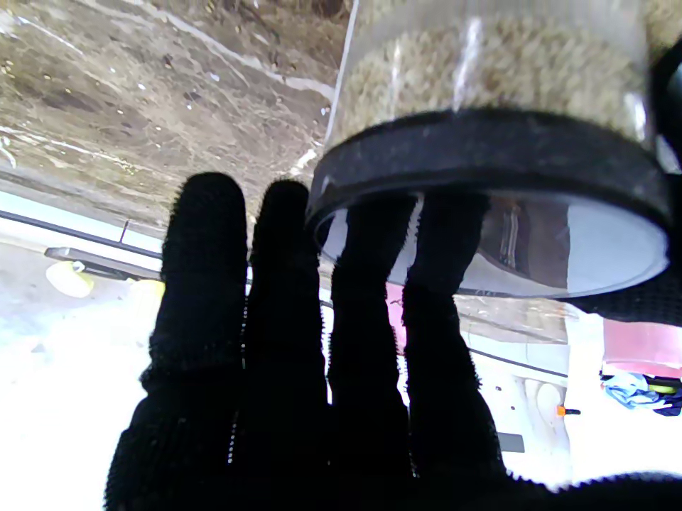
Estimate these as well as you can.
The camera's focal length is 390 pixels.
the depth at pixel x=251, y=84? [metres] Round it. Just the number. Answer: 0.19
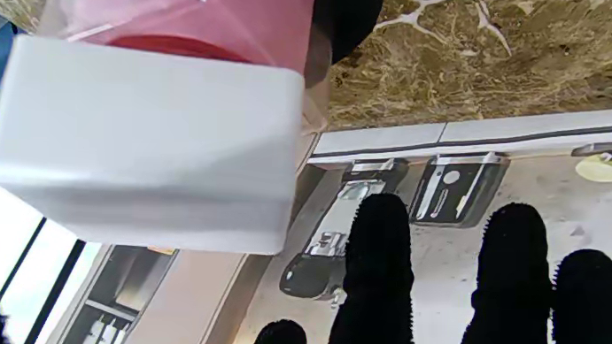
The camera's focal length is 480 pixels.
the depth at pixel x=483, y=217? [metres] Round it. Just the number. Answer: 0.50
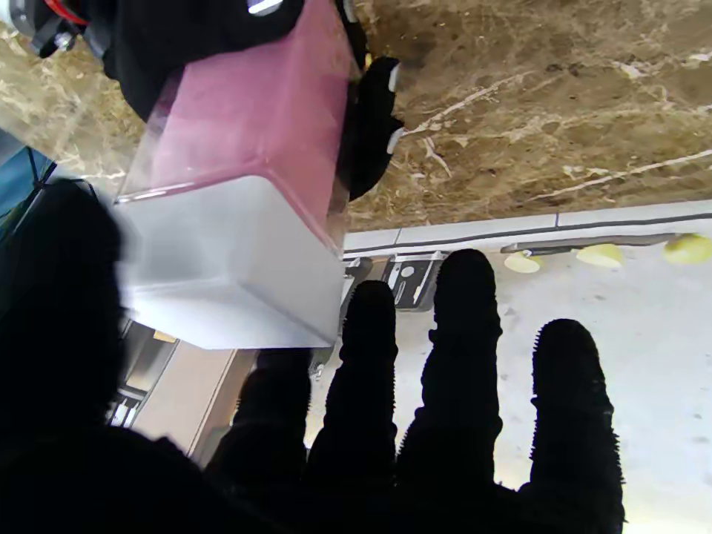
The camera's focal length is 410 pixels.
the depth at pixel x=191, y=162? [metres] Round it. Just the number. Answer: 0.12
